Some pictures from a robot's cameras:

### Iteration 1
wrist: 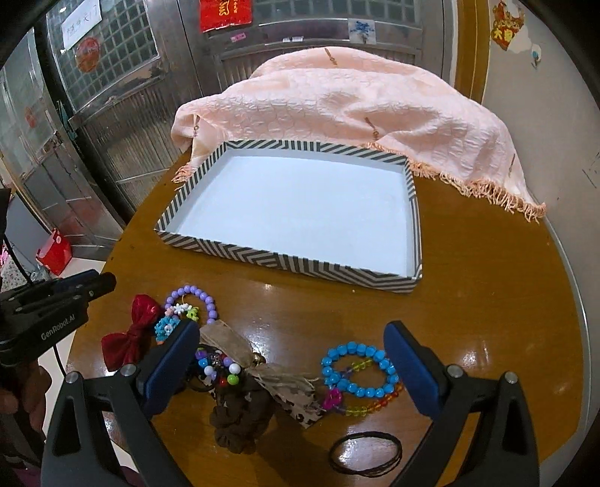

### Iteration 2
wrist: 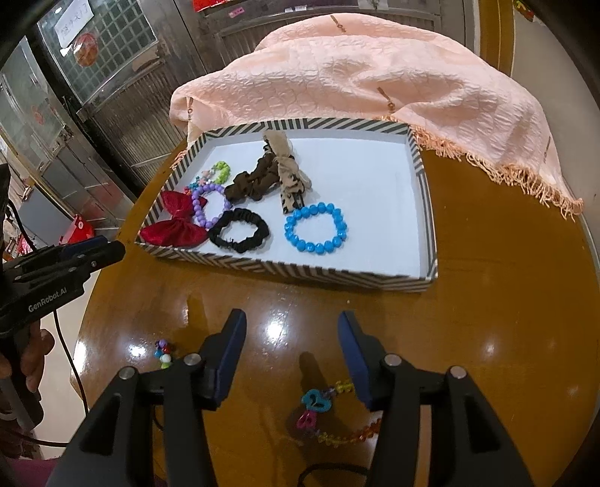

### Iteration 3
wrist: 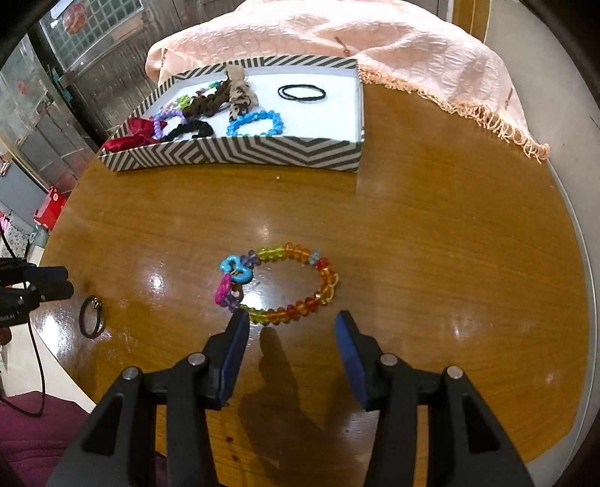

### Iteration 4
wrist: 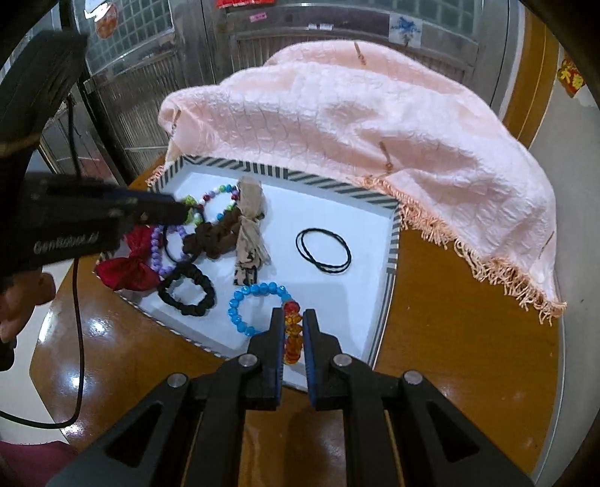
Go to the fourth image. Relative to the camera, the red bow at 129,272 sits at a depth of 0.219 meters.
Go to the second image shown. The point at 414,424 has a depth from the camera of 0.044 meters.
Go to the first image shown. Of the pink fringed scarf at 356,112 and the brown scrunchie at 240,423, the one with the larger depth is the pink fringed scarf.
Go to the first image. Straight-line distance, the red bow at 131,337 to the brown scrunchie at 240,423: 0.157 meters.
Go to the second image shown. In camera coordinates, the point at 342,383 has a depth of 0.161 meters.
